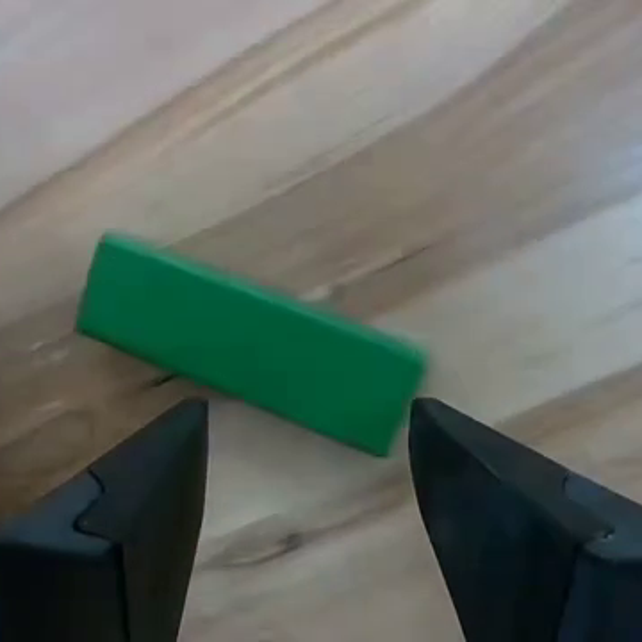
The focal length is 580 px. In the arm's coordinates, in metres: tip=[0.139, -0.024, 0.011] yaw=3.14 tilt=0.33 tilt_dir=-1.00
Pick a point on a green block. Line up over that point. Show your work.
Green block: at (250, 345)
Spot straight below the gripper: (322, 410)
Gap right in the image ~ -0.015 m
Gap up in the image ~ 0.014 m
Image right, in the arm's axes = (cos(yaw), sin(yaw)) = (cos(3.14), sin(3.14)) = (-1.000, 0.002)
Image up, in the arm's axes = (-sin(yaw), cos(yaw)) = (-0.002, -1.000)
Move = gap right * image right + gap up * image up = -0.015 * (-1.000, 0.002) + 0.014 * (-0.002, -1.000) = (0.015, -0.014) m
New position = tip + move = (0.139, -0.024) + (0.015, -0.014) = (0.154, -0.038) m
Distance to move = sqrt(0.015**2 + (-0.014)**2) = 0.021 m
Lined up before moving (within 0.02 m)? 0.021 >= 0.02, so no
